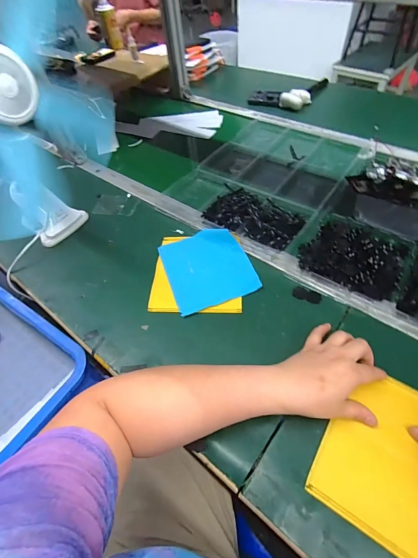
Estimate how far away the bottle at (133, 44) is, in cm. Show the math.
Edge pixels: (128, 27), (135, 60)
True size ≈ 11.3 cm
Apparent size = √((135 − 128)² + (60 − 27)²) = 34 px
Focal length ≈ 290 px
Depth = focal length × true size / apparent size = 290 × 11.3 / 34 = 96.4 cm
